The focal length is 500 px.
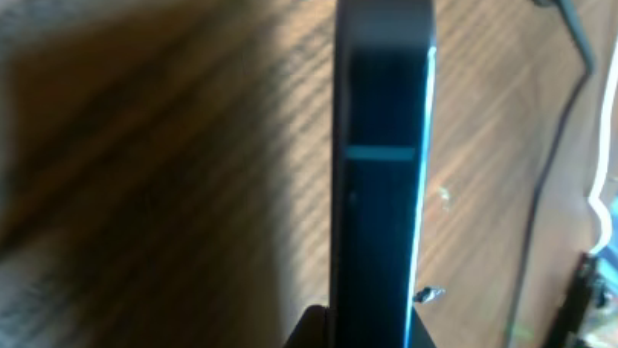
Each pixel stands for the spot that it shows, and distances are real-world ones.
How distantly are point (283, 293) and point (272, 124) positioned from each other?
0.175 feet

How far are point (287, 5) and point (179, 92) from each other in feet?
0.124

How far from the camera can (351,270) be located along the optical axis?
0.200 feet

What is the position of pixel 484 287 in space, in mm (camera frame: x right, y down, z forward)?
(111, 72, 310)

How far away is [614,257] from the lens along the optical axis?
1089 millimetres

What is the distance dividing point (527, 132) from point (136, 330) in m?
0.264

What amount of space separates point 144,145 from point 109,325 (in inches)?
1.53

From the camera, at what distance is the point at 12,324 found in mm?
93

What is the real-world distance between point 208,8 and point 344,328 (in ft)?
0.246

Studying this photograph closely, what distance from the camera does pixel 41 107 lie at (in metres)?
0.087

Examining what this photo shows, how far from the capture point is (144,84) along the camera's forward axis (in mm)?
100

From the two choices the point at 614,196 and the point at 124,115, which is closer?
the point at 124,115

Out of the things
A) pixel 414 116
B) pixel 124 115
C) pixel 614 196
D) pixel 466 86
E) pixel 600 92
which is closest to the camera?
pixel 414 116

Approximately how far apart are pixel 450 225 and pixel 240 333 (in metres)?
0.136

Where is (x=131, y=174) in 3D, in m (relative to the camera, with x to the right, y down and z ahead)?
(-0.036, 0.000, 0.103)

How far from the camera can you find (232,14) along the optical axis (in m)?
0.112

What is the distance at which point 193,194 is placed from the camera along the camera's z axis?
116mm

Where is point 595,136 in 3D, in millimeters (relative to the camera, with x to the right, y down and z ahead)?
(296, -38, 491)

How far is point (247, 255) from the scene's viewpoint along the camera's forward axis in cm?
13.5

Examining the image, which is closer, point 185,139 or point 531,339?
point 185,139

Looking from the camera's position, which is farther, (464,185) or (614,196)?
(614,196)

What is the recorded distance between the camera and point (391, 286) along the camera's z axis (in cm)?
6.2

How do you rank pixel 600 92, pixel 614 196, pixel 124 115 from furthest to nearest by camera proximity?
pixel 614 196
pixel 600 92
pixel 124 115
